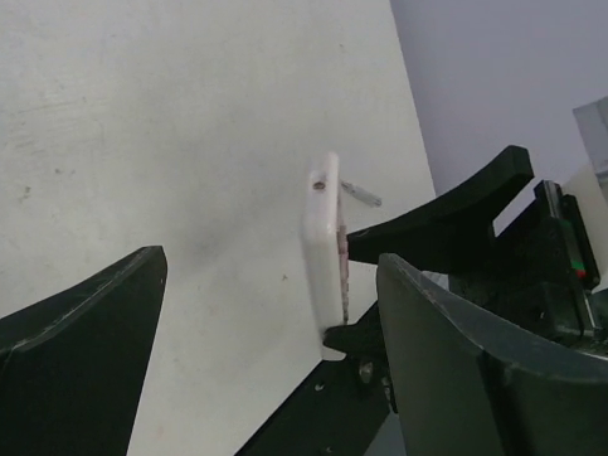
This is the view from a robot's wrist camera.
Guess how far the spot at (34,210) is from the lens. In centimetres, please. A rough figure will do. Digits only.
31
Note to self: check how much farther the spot at (424,95) is from the camera than the spot at (375,252). In centimetres, please. A rough figure will do. Digits only.
51
Looking at this photo, what's the depth of the spot at (8,440) (centimetres)? A rough figure will do. Digits only.
7
camera to the spot at (1,223) distance pls
In centimetres, please. A rough figure will do. Digits only.
29
